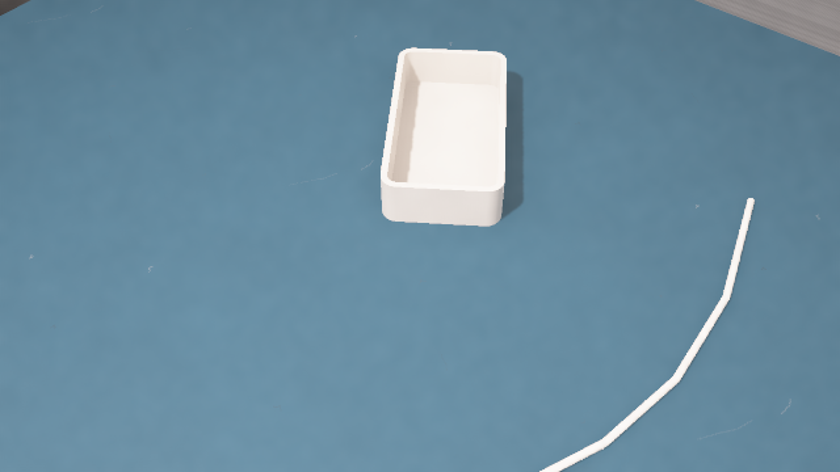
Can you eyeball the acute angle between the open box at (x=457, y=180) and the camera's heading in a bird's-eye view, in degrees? 5
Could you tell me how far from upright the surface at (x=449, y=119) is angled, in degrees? 90
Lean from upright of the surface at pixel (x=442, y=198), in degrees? 0
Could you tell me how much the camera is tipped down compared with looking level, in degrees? 48
